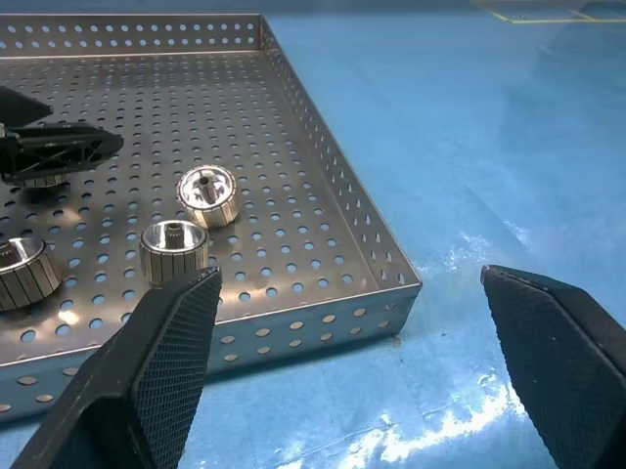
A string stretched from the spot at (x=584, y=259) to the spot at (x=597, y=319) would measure 0.236 meters.
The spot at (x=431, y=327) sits 0.212 meters from the camera.
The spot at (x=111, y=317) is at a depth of 0.191 meters.
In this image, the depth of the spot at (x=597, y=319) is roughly 0.069 meters.
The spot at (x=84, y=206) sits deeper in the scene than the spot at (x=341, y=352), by 0.051 meters.
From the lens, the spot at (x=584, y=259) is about 0.261 meters away.
